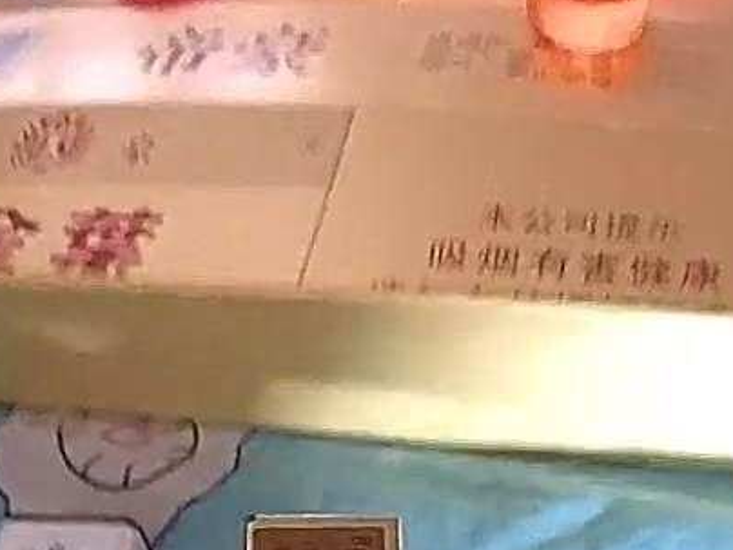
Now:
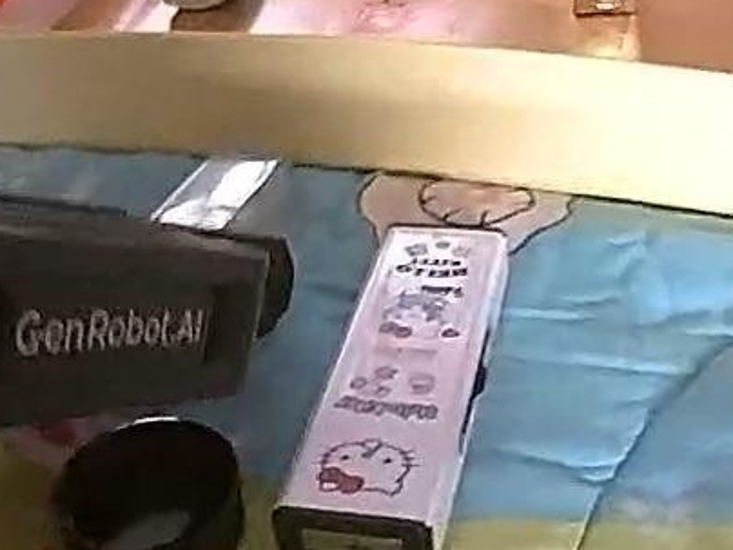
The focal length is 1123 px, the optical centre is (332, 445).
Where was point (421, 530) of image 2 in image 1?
out of view
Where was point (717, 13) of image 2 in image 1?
[468, 97]
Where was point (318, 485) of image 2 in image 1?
out of view
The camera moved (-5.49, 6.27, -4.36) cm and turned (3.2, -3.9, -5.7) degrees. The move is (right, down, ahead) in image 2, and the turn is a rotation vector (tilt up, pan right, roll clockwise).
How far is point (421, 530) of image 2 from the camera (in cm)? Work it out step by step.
Same point in image 1: out of view, so can't triangulate
Depth ≈ 16.4 cm
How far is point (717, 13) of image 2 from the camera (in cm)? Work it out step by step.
Same point in image 1: (468, 97)
Lens distortion: too large to triangulate
Depth ≈ 28.6 cm
